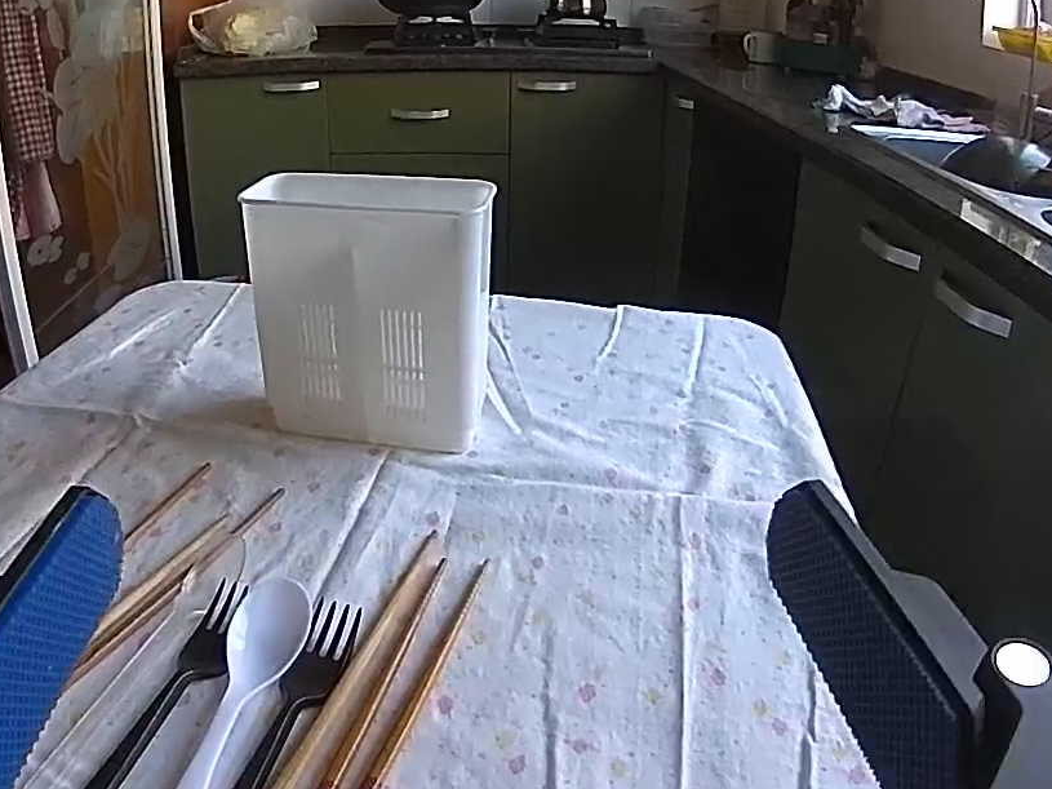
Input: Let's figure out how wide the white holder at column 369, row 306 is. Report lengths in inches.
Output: 5.6 inches
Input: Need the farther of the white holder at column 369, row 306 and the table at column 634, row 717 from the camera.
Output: the white holder
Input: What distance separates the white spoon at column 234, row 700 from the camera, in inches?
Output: 11.6 inches
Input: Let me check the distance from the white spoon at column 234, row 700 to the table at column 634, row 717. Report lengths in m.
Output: 0.169 meters
